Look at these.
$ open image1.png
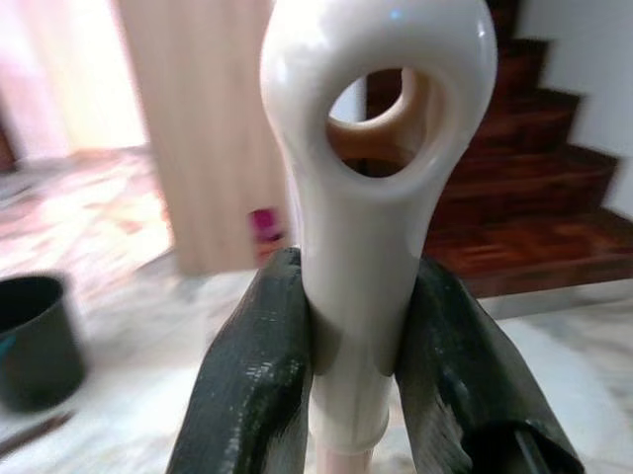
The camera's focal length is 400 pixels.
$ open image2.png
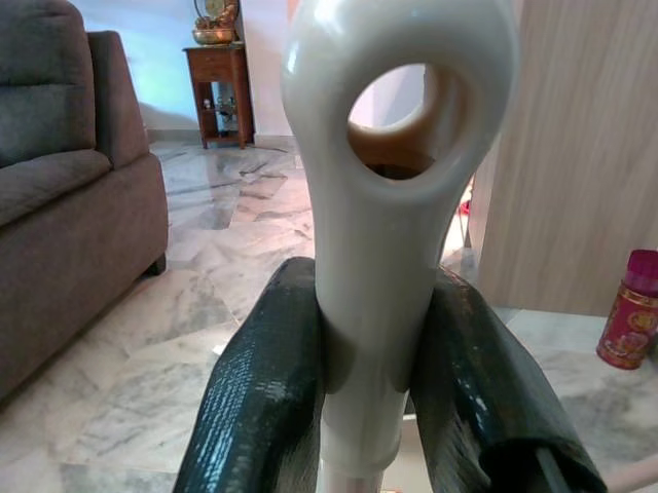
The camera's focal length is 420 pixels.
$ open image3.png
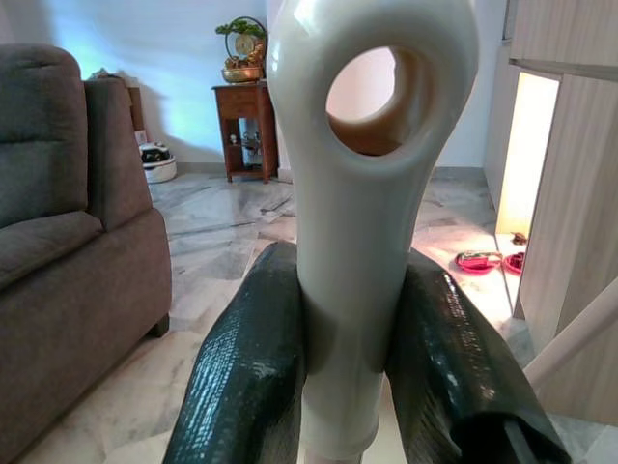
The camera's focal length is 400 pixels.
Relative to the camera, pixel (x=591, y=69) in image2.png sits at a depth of 99 cm.
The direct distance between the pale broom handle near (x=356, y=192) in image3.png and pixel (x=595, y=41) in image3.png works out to 109 cm.
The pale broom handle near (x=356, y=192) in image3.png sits 6 cm from the camera.
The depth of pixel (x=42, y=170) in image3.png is 91 cm.
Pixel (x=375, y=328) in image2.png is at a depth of 7 cm.
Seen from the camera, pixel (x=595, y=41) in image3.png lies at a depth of 86 cm.
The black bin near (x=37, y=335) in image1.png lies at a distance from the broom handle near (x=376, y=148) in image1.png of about 113 cm.
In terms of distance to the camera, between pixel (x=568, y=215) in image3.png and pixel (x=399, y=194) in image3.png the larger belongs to pixel (x=568, y=215) in image3.png.
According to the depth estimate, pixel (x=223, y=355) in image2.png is 7 cm from the camera.
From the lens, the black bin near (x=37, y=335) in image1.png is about 94 cm away.
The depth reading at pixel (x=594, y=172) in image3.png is 79 cm.
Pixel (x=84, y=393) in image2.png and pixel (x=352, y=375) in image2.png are 129 cm apart.
